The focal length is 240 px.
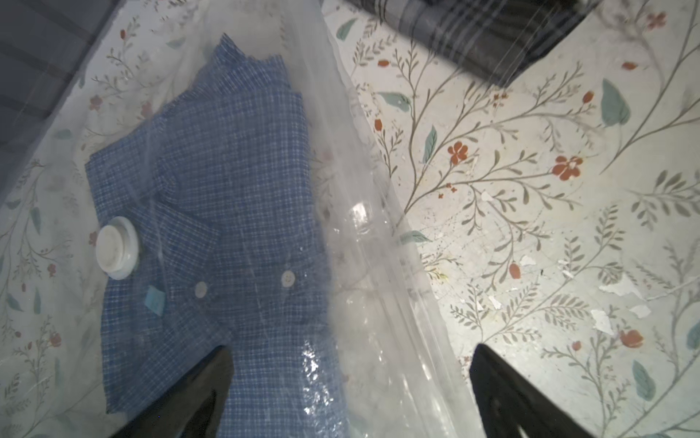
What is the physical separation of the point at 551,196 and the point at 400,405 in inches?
7.38

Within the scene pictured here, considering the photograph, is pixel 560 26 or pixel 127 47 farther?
pixel 127 47

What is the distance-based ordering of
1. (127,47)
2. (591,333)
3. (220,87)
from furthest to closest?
(127,47), (220,87), (591,333)

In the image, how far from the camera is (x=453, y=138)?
7.69 inches

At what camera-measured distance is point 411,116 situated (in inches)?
8.00

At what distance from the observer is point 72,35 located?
0.298 meters

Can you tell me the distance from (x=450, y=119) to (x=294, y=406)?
9.48 inches

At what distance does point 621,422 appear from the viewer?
163 mm

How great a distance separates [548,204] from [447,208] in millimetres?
70

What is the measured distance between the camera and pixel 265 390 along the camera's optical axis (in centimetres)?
18.9

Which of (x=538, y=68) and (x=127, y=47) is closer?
(x=538, y=68)

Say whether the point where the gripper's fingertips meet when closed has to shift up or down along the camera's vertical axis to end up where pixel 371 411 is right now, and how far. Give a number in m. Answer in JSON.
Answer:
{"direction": "down", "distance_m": 0.096}

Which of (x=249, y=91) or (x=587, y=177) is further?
(x=249, y=91)

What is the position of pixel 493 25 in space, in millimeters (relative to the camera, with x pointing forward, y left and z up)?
(181, -106, 133)

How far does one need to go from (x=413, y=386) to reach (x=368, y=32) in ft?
0.915

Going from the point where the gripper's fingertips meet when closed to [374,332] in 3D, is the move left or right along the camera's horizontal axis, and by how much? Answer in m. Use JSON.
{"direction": "right", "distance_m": 0.020}

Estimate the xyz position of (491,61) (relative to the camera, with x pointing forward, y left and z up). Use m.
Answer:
(0.177, -0.102, 0.106)

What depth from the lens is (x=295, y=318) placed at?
0.194m

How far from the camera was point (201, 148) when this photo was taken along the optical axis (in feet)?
0.731

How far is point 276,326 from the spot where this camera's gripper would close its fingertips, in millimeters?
120

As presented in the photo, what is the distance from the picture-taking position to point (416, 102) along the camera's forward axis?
0.203m

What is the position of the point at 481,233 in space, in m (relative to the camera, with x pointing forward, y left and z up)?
(0.187, -0.101, -0.011)

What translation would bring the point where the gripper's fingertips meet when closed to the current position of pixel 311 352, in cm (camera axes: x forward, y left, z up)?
(9.3, 2.9, -4.6)

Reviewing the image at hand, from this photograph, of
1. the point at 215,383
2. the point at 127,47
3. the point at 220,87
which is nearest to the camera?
the point at 215,383

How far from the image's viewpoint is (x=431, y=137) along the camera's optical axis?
0.199 meters

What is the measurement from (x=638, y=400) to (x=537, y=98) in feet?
0.671

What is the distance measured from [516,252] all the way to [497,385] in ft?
0.431
